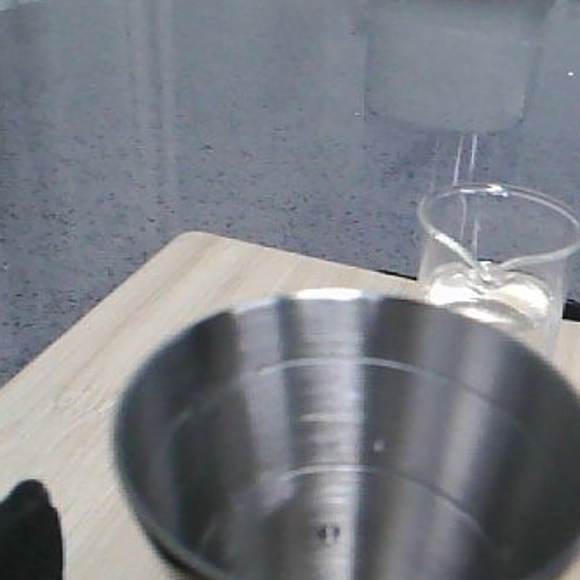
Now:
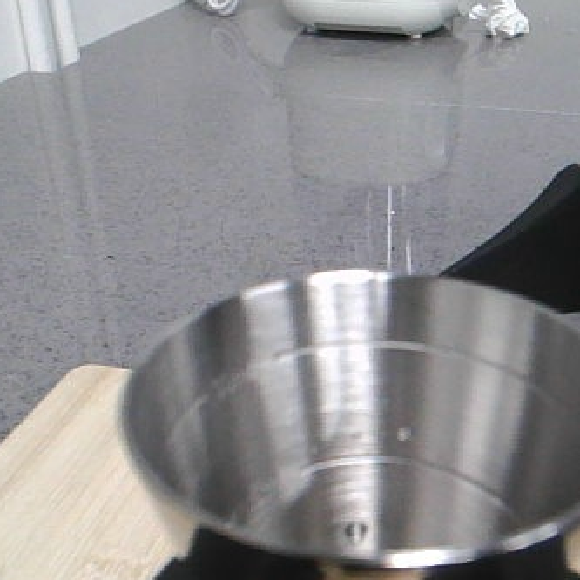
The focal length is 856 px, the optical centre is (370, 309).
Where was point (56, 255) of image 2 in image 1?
[155, 139]
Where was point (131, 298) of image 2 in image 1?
[229, 185]
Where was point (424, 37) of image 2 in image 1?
out of view
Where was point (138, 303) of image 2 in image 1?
[236, 190]
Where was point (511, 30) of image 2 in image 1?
out of view
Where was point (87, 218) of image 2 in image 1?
[184, 111]
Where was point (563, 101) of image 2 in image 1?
out of view
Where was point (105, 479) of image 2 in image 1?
hidden
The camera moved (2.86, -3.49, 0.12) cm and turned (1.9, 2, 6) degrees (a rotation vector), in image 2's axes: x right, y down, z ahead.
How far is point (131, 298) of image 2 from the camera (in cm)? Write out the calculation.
Same point in image 1: (229, 185)
Lens distortion: small
Corrected for the turn = (229, 185) rotated by (-1.9, -2, -6) degrees = (188, 230)
Shift in y = 230 - 298 = -68 px
Pixels from centre = 230 - 309 = -79 px
Depth = (focal length × move down - pixels from centre × move ahead) / shift = (856 × (-3.49) - (-79) × 0.12) / (-68) = (-2987.44 - (-9.48)) / (-68) = -2977.96 / (-68) = 43.8 cm
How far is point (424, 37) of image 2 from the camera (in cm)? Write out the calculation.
Same point in image 1: out of view, so can't triangulate
Depth by eye ≈ 97.8 cm
